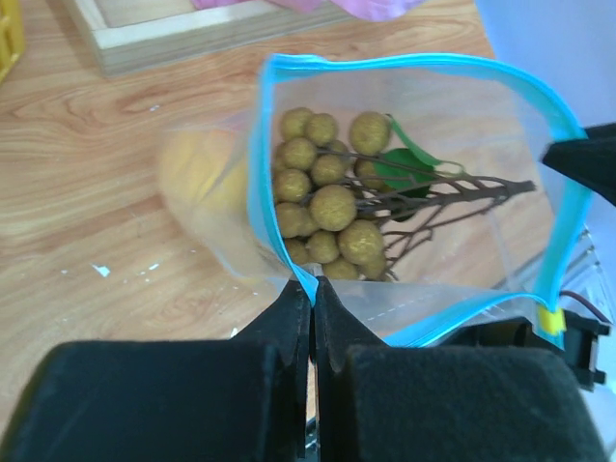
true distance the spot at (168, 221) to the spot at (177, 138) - 81 mm.
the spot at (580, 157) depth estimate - 160 mm.
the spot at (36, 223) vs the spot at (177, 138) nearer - The spot at (36, 223).
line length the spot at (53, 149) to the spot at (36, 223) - 66 mm.
